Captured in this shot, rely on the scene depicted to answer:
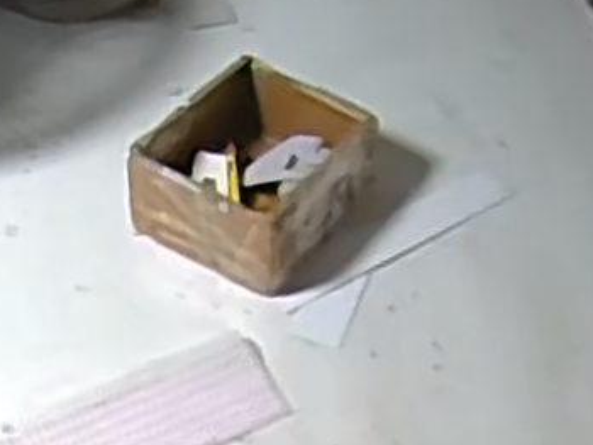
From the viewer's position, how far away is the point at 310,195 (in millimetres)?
790

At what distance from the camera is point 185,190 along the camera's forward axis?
0.786m

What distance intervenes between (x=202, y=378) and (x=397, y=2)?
1.333ft

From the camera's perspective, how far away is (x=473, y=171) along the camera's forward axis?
0.891 m

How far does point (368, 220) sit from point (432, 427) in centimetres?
16.0

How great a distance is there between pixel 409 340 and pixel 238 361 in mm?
105

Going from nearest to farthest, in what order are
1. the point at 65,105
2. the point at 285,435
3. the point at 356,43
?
the point at 285,435, the point at 65,105, the point at 356,43

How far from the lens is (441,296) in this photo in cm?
82.2

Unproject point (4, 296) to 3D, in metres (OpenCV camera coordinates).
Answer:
(-0.170, 0.043, 0.776)

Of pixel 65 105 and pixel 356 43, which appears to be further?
pixel 356 43

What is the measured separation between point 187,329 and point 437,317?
154 mm

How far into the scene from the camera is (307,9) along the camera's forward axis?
100.6 centimetres

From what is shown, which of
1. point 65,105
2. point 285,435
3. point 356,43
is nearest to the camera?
point 285,435

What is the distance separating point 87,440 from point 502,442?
225 millimetres

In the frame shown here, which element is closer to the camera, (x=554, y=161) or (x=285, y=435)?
(x=285, y=435)

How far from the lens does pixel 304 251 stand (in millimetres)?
810

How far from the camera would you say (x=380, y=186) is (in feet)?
2.818

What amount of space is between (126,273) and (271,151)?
13.4cm

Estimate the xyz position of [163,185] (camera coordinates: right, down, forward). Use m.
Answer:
(-0.078, -0.022, 0.788)

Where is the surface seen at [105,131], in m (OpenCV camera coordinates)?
(-0.127, -0.061, 0.886)

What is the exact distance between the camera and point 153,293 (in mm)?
785

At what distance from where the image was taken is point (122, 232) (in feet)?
2.695
